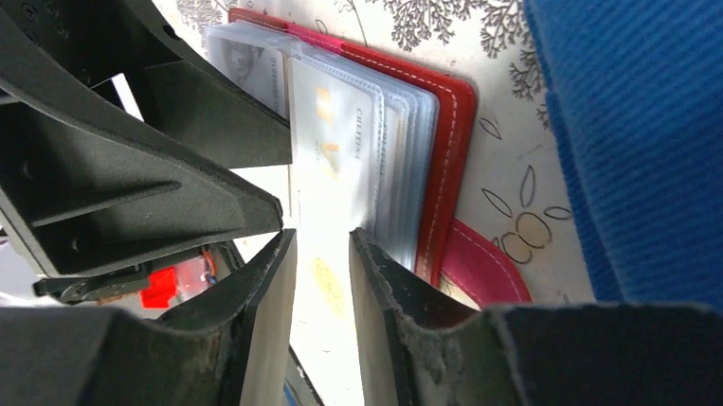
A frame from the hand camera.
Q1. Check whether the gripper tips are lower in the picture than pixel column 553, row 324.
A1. no

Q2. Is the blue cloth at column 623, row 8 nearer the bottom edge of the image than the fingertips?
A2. no

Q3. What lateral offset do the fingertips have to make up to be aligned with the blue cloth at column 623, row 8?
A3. right 3.5cm

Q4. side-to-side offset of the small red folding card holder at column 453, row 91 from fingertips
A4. right 3.5cm

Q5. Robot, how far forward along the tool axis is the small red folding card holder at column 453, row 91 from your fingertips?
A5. 0.7cm

